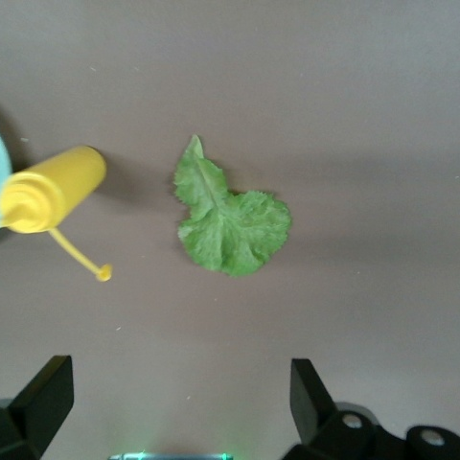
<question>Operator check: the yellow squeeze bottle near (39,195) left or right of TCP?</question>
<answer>left</answer>
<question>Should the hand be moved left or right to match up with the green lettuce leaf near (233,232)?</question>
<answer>right</answer>
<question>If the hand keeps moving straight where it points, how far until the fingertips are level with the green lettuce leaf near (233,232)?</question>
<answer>0.265 m</answer>
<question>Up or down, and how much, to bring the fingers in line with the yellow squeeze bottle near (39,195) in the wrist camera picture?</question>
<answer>up 0.073 m</answer>
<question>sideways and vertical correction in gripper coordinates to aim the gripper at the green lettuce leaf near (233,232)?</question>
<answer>right 0.041 m and up 0.028 m</answer>
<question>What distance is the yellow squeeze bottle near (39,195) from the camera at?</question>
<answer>0.261 m</answer>
